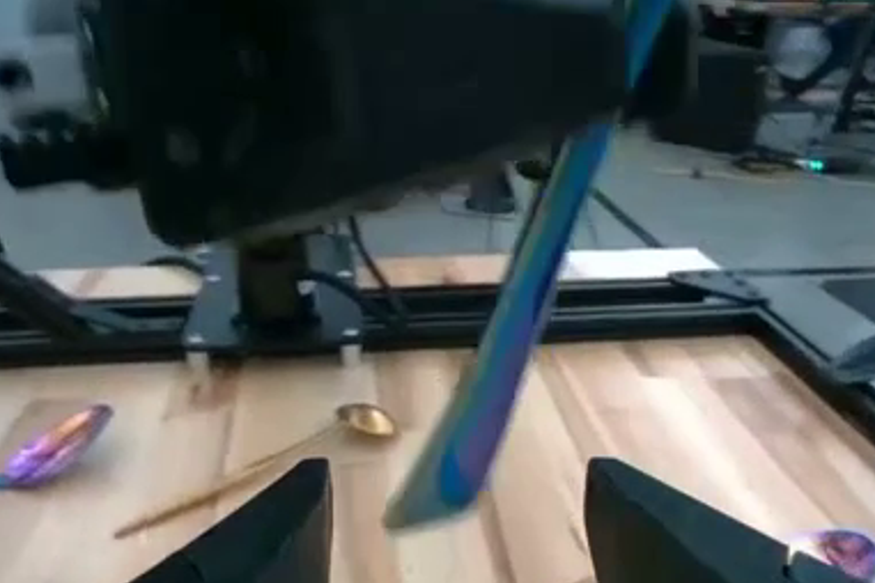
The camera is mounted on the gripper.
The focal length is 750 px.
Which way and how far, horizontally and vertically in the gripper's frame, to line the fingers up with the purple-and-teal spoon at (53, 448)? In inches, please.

8.1 in left, 5.5 in down

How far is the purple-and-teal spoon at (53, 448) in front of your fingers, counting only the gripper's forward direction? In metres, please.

0.279 m

